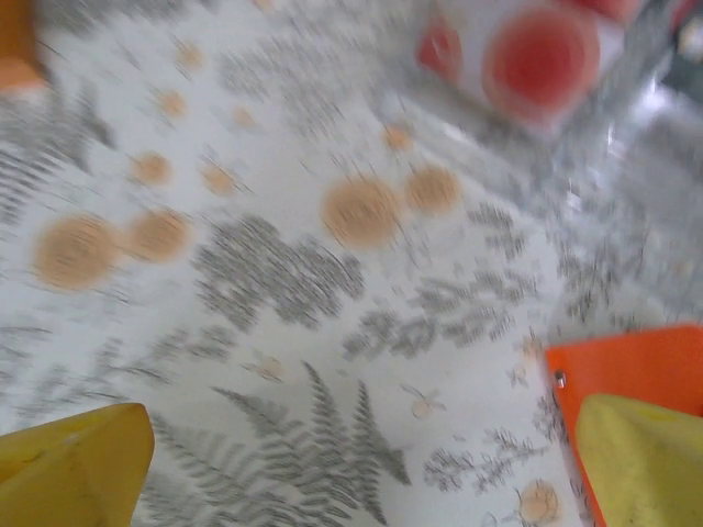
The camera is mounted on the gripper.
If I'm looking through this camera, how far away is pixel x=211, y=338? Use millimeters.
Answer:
~206 millimeters.
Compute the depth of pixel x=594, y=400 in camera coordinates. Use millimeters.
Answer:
~87 millimeters.
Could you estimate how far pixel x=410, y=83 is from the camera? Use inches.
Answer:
~10.2 inches.
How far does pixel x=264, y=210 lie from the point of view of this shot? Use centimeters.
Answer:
~22.9 centimeters.
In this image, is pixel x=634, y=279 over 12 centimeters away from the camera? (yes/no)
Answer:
Yes.
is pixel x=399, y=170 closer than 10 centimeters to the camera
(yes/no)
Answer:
No.
